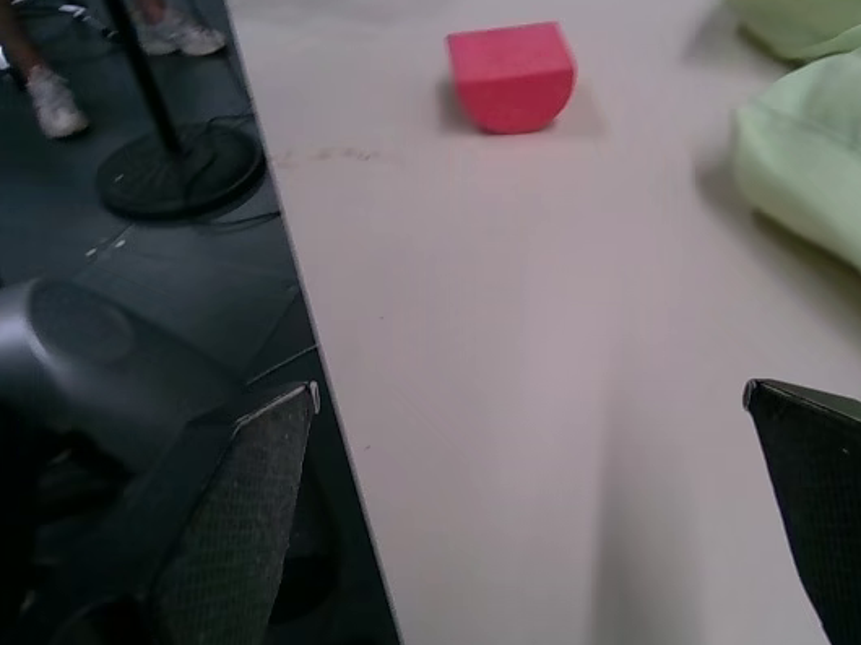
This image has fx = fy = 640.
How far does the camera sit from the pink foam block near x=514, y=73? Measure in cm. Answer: The pink foam block near x=514, y=73 has a depth from the camera of 25 centimetres.
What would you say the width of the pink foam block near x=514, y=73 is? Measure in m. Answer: The span of the pink foam block near x=514, y=73 from edge to edge is 0.05 metres.
